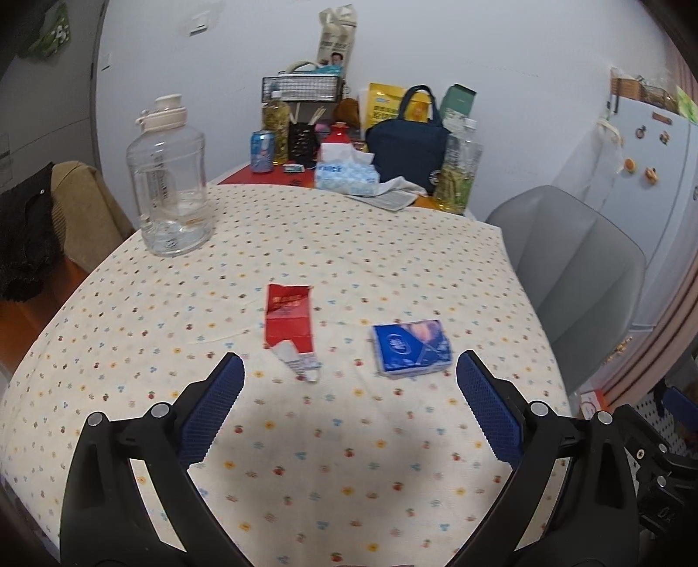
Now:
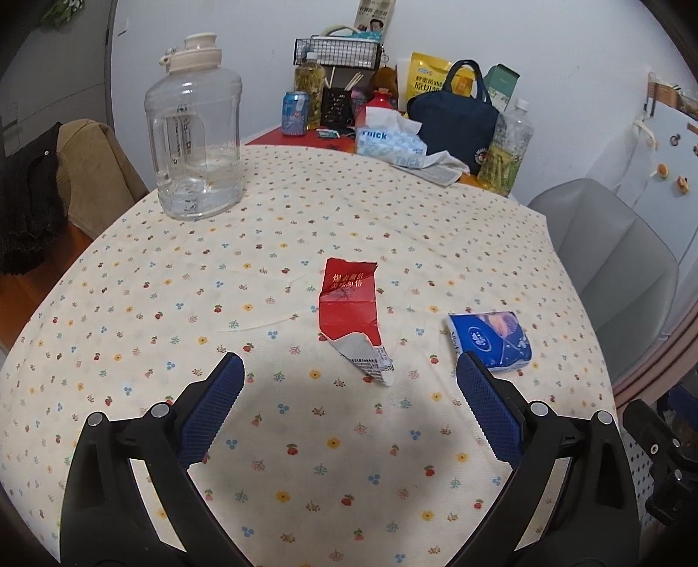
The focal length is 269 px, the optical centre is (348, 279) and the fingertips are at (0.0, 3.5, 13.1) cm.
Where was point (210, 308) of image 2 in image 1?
[183, 326]
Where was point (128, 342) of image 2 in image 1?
[121, 353]
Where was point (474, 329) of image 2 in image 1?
[394, 336]
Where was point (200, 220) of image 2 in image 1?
[177, 257]
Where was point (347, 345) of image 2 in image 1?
[281, 351]
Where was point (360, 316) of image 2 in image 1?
[297, 329]
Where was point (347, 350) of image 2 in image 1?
[282, 355]
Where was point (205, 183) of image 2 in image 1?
[180, 224]
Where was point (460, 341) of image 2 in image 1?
[380, 347]
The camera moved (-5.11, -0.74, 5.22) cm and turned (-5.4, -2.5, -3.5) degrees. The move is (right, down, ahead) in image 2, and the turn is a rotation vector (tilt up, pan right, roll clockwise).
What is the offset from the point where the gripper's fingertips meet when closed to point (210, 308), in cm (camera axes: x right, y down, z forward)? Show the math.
In image 1: (183, 326)
Lens distortion: too large to triangulate
Depth ≈ 20.1 cm
Right of the camera ≈ -11.4 cm
Down from the camera ≈ 2.4 cm
From the fingertips = (right, down, depth) − fingertips = (-11.4, 2.4, 20.1) − (0.0, 3.5, 13.1) = (-11.4, -1.1, 7.0) cm
If I closed now, would that point be between the fingertips? no
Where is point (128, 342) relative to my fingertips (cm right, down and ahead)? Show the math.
In image 1: (121, 353)
Lens distortion: too large to triangulate
Depth ≈ 16.0 cm
Right of the camera ≈ -17.9 cm
Down from the camera ≈ 5.1 cm
From the fingertips = (right, down, depth) − fingertips = (-17.9, 5.1, 16.0) − (0.0, 3.5, 13.1) = (-17.9, 1.6, 2.9) cm
If I closed now, would that point be between the fingertips? no
